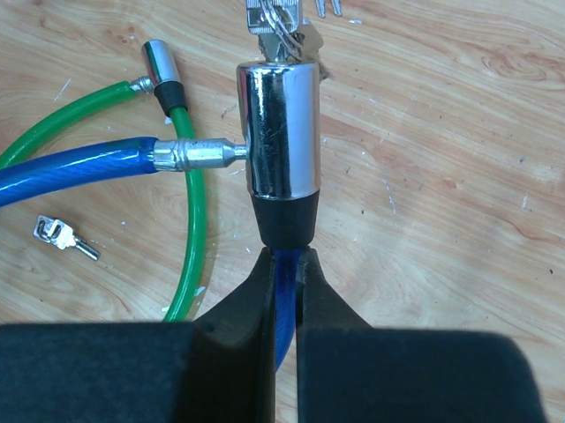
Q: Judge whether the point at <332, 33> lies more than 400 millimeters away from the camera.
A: no
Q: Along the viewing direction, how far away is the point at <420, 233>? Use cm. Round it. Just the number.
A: 25
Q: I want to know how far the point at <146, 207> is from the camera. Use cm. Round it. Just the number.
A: 28
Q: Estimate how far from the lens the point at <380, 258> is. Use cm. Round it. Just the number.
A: 25
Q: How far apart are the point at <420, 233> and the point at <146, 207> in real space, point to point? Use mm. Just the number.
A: 196
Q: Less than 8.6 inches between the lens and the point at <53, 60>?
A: no
